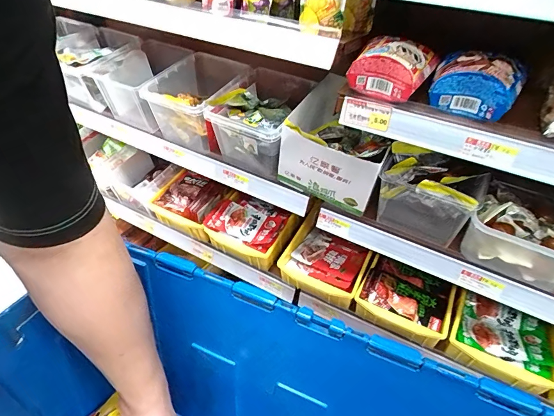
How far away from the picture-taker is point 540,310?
22.95 inches

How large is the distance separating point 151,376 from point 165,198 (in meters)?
0.596

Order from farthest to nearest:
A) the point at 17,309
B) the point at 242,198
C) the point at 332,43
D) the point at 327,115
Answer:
the point at 242,198
the point at 327,115
the point at 332,43
the point at 17,309

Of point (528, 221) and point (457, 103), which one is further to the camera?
point (528, 221)

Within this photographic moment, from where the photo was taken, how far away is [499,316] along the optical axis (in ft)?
2.460

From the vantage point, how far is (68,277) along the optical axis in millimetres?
302

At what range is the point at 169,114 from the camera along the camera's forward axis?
0.757m

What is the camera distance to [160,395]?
411 mm

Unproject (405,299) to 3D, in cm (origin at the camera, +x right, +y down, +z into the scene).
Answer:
(25.8, 18.5, 73.0)

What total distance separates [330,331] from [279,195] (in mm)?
381

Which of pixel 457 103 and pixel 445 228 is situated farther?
pixel 445 228

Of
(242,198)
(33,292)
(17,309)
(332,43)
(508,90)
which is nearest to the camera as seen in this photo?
(33,292)

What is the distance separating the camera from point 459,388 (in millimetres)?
338

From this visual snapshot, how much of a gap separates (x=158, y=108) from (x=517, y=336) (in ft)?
2.798

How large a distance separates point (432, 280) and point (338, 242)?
0.214 metres

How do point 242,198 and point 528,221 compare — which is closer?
point 528,221

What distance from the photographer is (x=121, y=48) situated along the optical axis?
2.873 feet

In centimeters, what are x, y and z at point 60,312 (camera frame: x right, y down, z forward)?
(-19.0, 9.2, 31.7)

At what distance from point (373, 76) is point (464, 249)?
338mm

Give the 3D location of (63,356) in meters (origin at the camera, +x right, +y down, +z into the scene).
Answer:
(-0.247, 0.172, 0.419)

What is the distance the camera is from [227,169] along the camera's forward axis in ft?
2.445

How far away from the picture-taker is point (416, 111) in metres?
0.525

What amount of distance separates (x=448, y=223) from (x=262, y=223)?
402 mm
